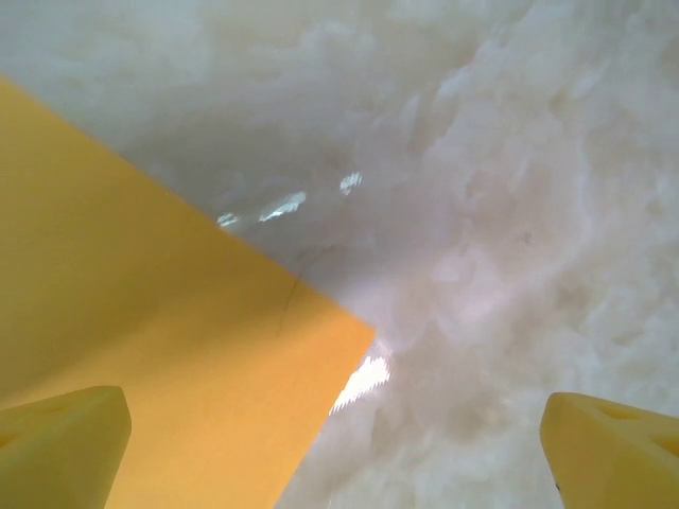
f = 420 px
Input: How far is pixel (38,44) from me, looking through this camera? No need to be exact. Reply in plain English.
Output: Measured from the camera, pixel (38,44) is 4 inches away.
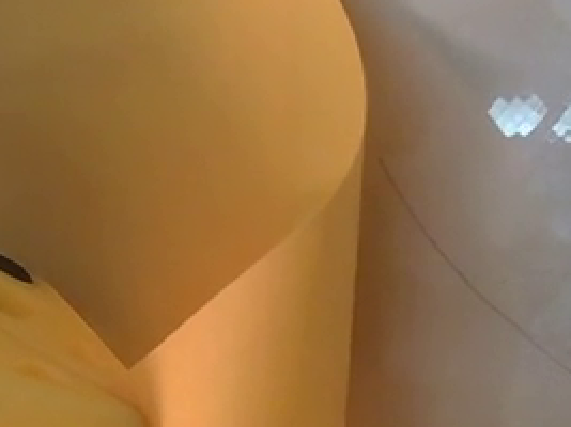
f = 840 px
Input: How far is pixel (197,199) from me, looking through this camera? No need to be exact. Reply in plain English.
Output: Measured from the camera, pixel (197,199) is 5 inches away.
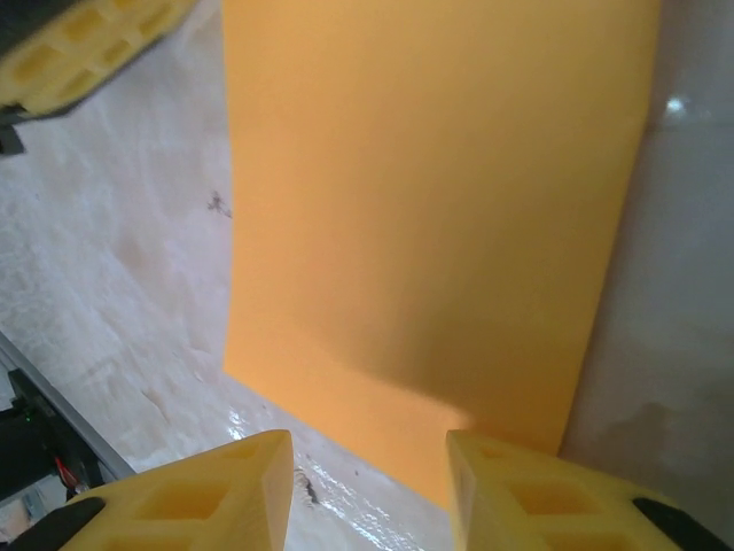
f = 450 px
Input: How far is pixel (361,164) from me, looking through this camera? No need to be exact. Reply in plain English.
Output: Measured from the camera, pixel (361,164) is 4 inches away.
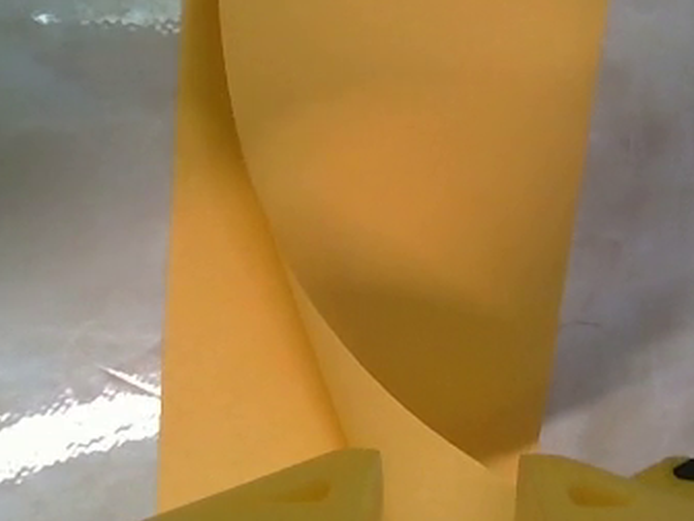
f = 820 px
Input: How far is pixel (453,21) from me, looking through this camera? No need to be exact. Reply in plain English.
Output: Measured from the camera, pixel (453,21) is 6 inches away.
